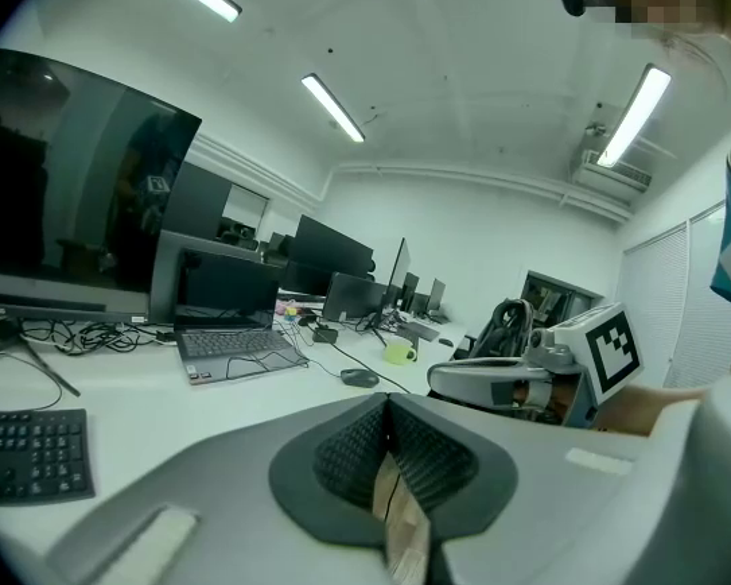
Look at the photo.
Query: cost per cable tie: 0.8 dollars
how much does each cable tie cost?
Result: each cable tie costs 0.8 dollars.
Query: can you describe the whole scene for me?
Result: it's a white office with a long desk full of monitors, a laptop, a keyboard, cables and a yellow-green mug. a gripper is in the foreground, and another device with a black and white square marker is on the right. long lights run along the ceiling and there are blinds on the right.
Query: Find the distance between the point at column 302, row 357 and the camera. I need it in meters. Leave out the unit.
Result: 0.6
Query: Which is farther out, the point at column 380, row 441 or the point at column 413, row 169?
Result: point at column 413, row 169
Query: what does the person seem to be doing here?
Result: using a gripper at a desk
Query: In terms of distance to the camera, which is greater: the mouse near column 360, row 378 or the point at column 408, row 278?
Result: point at column 408, row 278
